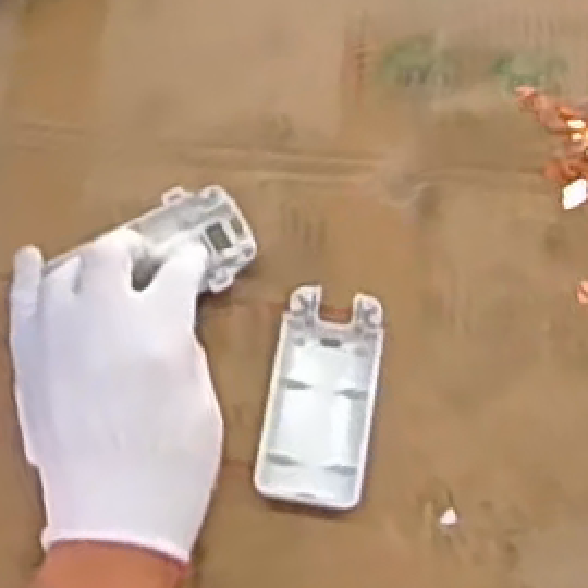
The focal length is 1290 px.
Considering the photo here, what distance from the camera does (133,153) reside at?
2.005 ft

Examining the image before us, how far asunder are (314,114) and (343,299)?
0.095 m

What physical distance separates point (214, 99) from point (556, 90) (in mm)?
164

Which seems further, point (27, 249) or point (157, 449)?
point (27, 249)

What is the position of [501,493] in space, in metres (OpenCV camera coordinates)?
(0.088, 0.085, 0.561)

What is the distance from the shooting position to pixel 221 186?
23.50 inches

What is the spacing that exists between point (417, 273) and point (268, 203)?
0.248 feet

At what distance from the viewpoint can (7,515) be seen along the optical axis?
551 mm

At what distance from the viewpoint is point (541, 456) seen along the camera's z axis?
1.857 feet

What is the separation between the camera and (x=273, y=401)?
1.858 feet

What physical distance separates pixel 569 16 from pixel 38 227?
278mm

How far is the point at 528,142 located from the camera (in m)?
0.617

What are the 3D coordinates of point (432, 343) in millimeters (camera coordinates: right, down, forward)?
(62, 22, 585)

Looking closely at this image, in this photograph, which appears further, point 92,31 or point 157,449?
point 92,31

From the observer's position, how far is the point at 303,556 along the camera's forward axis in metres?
0.553

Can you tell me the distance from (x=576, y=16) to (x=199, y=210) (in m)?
0.211

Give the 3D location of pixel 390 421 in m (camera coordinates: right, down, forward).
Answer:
(0.042, 0.055, 0.570)

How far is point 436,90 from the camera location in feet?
2.052

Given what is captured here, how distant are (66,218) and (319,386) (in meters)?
0.141

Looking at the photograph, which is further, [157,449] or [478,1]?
[478,1]

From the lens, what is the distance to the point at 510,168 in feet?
2.009
